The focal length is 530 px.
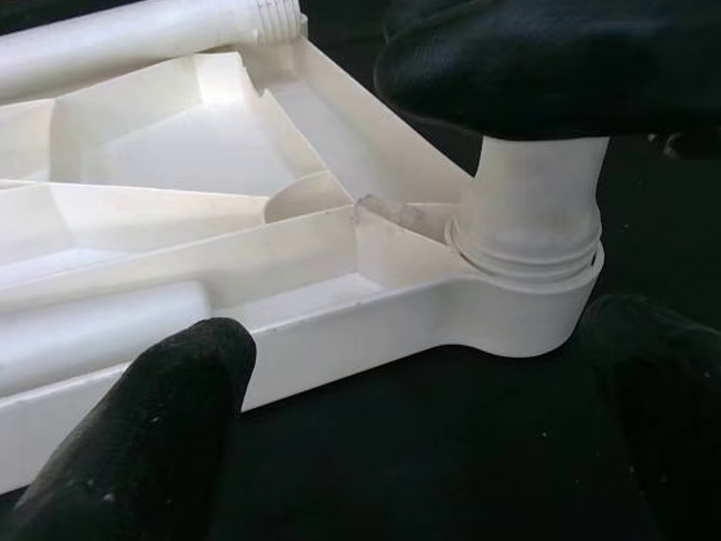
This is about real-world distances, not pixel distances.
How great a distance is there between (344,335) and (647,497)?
0.348ft

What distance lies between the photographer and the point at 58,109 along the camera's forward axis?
32.2 cm

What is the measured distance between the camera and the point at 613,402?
0.09 m

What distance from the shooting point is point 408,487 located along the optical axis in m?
0.16

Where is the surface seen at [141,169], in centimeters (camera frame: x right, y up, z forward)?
(-12.9, 5.9, 31.6)

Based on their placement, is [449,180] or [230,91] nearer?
[449,180]

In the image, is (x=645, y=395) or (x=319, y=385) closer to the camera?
(x=645, y=395)

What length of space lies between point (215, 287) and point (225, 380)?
12.4 centimetres

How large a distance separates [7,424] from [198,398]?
96mm

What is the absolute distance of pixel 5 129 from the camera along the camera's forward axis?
318 millimetres

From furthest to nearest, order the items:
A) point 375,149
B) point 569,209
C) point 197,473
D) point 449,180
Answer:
point 375,149
point 449,180
point 569,209
point 197,473

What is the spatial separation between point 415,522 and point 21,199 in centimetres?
21.9

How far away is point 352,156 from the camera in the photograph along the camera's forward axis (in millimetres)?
311

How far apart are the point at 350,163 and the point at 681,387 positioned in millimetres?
256

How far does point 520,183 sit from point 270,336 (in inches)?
3.51

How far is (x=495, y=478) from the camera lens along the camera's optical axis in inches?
6.26

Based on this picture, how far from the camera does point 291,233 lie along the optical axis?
0.20m

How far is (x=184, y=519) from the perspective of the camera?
0.07 meters

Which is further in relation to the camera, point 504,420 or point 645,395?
point 504,420

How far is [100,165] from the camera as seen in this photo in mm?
322

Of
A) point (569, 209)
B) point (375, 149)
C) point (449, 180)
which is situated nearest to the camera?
point (569, 209)

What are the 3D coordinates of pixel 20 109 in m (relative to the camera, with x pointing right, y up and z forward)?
(-0.202, 0.096, 0.320)

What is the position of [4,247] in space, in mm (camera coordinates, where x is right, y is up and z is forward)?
(-166, 11, 251)
